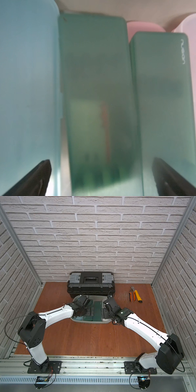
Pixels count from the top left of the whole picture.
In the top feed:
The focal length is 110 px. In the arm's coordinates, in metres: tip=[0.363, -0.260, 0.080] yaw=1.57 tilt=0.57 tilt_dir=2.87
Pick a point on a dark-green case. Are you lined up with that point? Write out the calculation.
Dark-green case: pixel (162, 101)
Where the gripper would land: (101, 158)
Error right in the picture ≈ 0.067 m
Error up in the picture ≈ 0.051 m
Picture right, in the arm's axes = (cos(yaw), sin(yaw)) = (cos(1.57), sin(1.57)) = (0.001, 1.000)
Picture up, in the arm's axes = (-sin(yaw), cos(yaw)) = (-1.000, 0.001)
Move = error right * picture right + error up * picture up = 0.067 * (0.001, 1.000) + 0.051 * (-1.000, 0.001) = (-0.051, 0.067) m
Target = tip + move = (0.363, -0.260) + (-0.051, 0.067) = (0.312, -0.193) m
Distance to move = sqrt((-0.051)^2 + 0.067^2) = 0.084 m
Lined up (within 0.02 m)? 0.084 >= 0.02, so no
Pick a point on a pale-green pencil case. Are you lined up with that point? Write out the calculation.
Pale-green pencil case: pixel (94, 84)
Where the gripper would land: (101, 158)
Error right in the picture ≈ -0.007 m
Error up in the picture ≈ 0.066 m
Picture right, in the arm's axes = (cos(yaw), sin(yaw)) = (cos(1.57), sin(1.57)) = (0.001, 1.000)
Picture up, in the arm's axes = (-sin(yaw), cos(yaw)) = (-1.000, 0.001)
Move = error right * picture right + error up * picture up = -0.007 * (0.001, 1.000) + 0.066 * (-1.000, 0.001) = (-0.066, -0.007) m
Target = tip + move = (0.363, -0.260) + (-0.066, -0.007) = (0.297, -0.267) m
Distance to move = sqrt((-0.066)^2 + (-0.007)^2) = 0.066 m
Lined up (within 0.02 m)? 0.066 >= 0.02, so no
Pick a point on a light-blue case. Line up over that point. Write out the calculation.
Light-blue case: pixel (7, 84)
Where the gripper would land: (101, 158)
Error right in the picture ≈ -0.097 m
Error up in the picture ≈ 0.068 m
Picture right, in the arm's axes = (cos(yaw), sin(yaw)) = (cos(1.57), sin(1.57)) = (0.001, 1.000)
Picture up, in the arm's axes = (-sin(yaw), cos(yaw)) = (-1.000, 0.001)
Move = error right * picture right + error up * picture up = -0.097 * (0.001, 1.000) + 0.068 * (-1.000, 0.001) = (-0.068, -0.097) m
Target = tip + move = (0.363, -0.260) + (-0.068, -0.097) = (0.295, -0.357) m
Distance to move = sqrt((-0.068)^2 + (-0.097)^2) = 0.118 m
Lined up to begin with (within 0.02 m)? 0.118 >= 0.02, so no
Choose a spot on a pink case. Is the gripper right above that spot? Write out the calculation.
Pink case: pixel (143, 26)
Where the gripper would land: (101, 158)
Error right in the picture ≈ 0.064 m
Error up in the picture ≈ 0.152 m
Picture right, in the arm's axes = (cos(yaw), sin(yaw)) = (cos(1.57), sin(1.57)) = (0.001, 1.000)
Picture up, in the arm's axes = (-sin(yaw), cos(yaw)) = (-1.000, 0.001)
Move = error right * picture right + error up * picture up = 0.064 * (0.001, 1.000) + 0.152 * (-1.000, 0.001) = (-0.152, 0.064) m
Target = tip + move = (0.363, -0.260) + (-0.152, 0.064) = (0.211, -0.196) m
Distance to move = sqrt((-0.152)^2 + 0.064^2) = 0.165 m
Lined up (within 0.02 m)? 0.165 >= 0.02, so no
